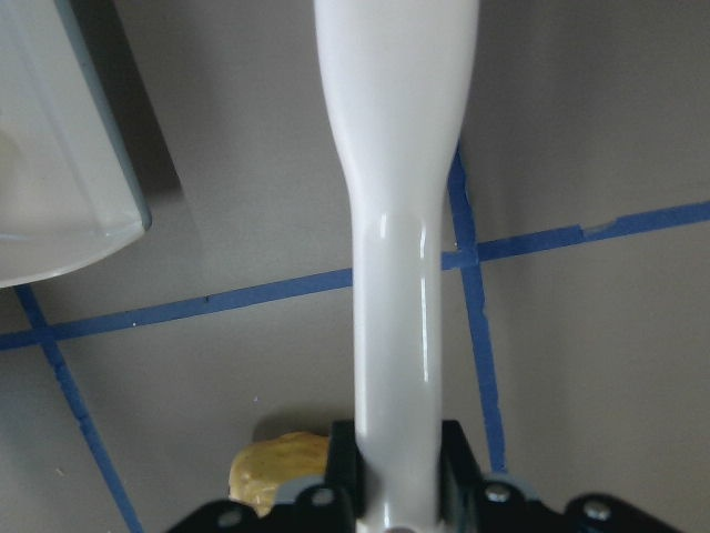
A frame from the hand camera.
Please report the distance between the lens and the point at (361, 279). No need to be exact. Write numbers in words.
thirteen centimetres

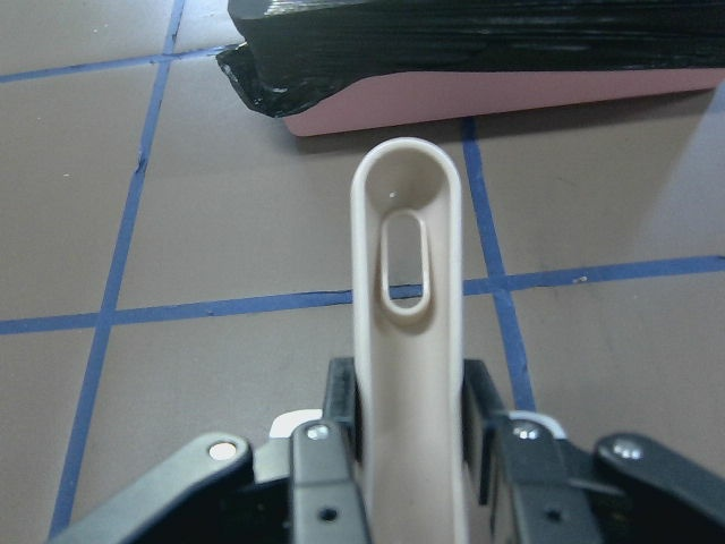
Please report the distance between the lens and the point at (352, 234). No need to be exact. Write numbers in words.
fifteen centimetres

